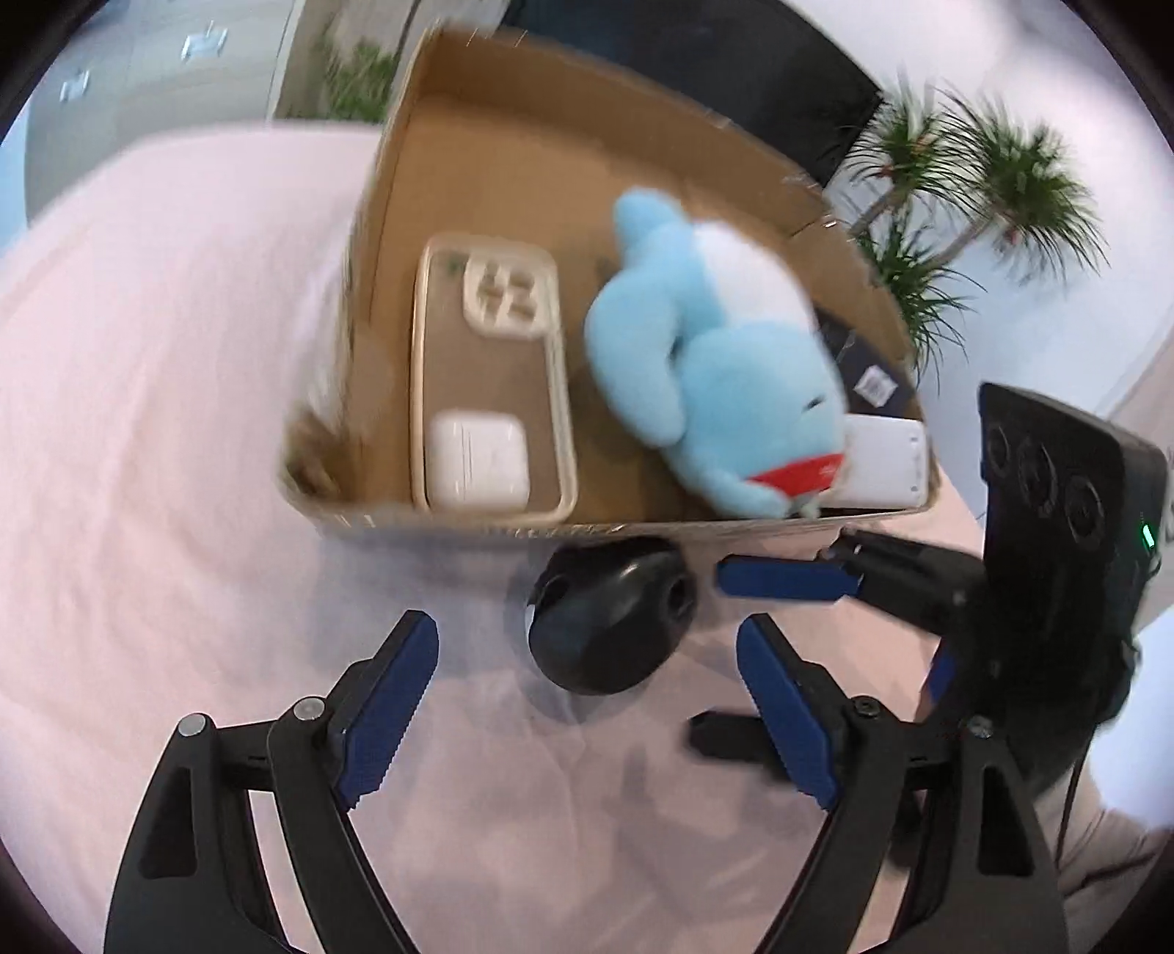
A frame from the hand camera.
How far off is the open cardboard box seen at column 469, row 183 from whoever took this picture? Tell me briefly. It's roughly 8.9 inches from the lens.
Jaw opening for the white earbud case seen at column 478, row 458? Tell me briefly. Best guess: 1.6 inches.
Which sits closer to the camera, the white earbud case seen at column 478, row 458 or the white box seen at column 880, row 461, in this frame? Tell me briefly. Pretty sure it's the white earbud case.
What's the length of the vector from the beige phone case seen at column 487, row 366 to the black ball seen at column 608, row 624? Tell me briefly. My estimate is 5.1 inches.
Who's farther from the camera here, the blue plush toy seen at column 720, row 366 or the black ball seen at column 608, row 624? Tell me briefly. The more distant is the blue plush toy.
